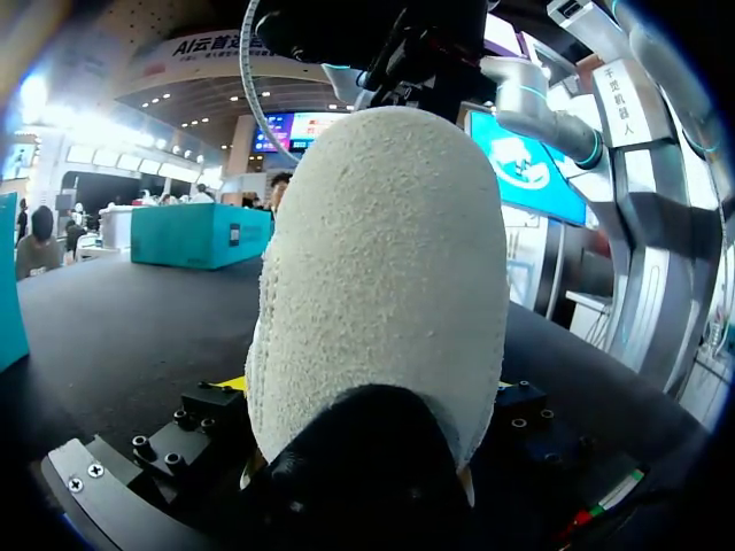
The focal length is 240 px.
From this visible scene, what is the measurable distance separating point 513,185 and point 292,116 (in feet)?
23.50

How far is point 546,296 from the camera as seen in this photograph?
65.37 inches

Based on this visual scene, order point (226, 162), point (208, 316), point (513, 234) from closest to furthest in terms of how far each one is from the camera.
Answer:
point (208, 316) < point (513, 234) < point (226, 162)

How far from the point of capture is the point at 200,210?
396 mm

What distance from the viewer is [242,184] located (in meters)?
5.13

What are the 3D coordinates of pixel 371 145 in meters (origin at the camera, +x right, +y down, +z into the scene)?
(0.001, -0.031, 0.050)

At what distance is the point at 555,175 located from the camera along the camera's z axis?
1273 mm

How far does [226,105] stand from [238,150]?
5.158 feet

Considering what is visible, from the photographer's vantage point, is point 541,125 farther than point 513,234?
No

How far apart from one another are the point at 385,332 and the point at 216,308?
27.5 cm

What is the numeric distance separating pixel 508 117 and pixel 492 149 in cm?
128.6

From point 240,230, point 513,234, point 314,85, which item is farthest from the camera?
point 314,85

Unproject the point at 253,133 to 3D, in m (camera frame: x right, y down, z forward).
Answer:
(-3.276, -4.285, 5.576)

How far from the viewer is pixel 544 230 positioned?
5.344 ft

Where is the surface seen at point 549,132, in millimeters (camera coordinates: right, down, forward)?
(384, -311, 326)

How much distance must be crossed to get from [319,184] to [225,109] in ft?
25.96

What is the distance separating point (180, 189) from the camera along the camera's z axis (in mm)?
4472

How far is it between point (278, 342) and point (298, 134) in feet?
25.79

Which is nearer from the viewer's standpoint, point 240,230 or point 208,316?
point 208,316

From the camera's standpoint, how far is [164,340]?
156 millimetres

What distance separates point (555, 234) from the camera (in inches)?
61.45

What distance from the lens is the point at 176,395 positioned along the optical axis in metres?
0.10
